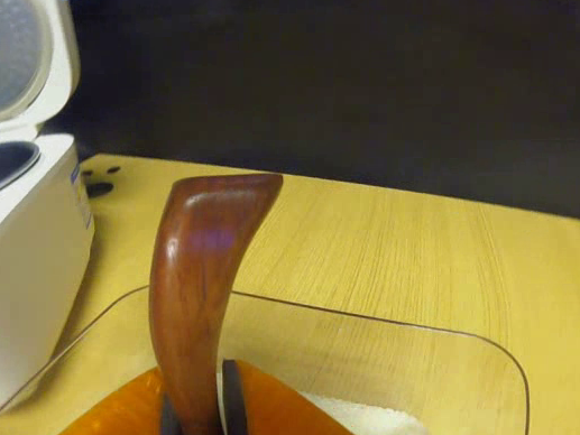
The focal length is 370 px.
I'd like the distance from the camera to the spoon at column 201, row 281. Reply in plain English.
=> About 8.1 cm.
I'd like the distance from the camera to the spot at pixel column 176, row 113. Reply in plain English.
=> About 46.6 cm.
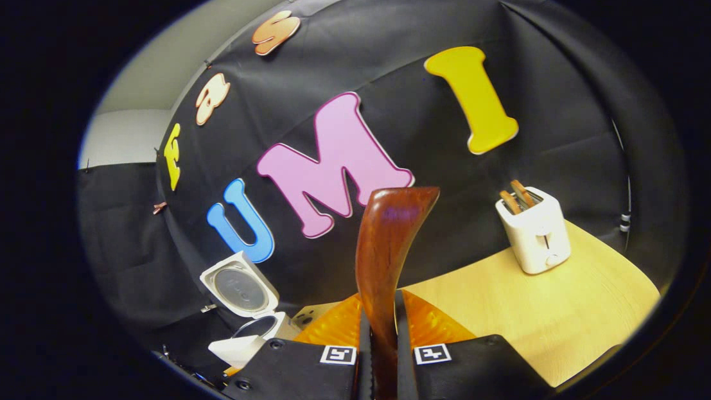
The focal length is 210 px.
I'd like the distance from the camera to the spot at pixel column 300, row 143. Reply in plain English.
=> About 50.2 cm.
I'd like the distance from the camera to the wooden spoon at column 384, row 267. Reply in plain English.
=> About 8.5 cm.
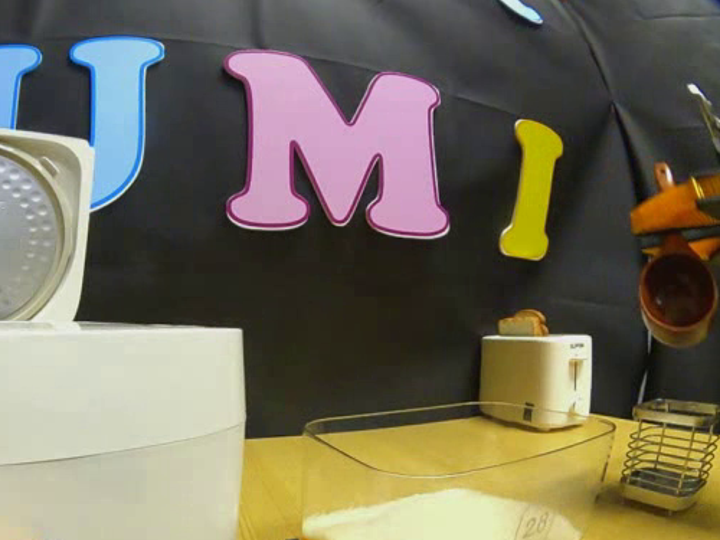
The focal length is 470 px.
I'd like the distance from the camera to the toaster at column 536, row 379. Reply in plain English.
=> About 75.3 cm.
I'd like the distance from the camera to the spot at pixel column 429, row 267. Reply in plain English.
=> About 76.4 cm.
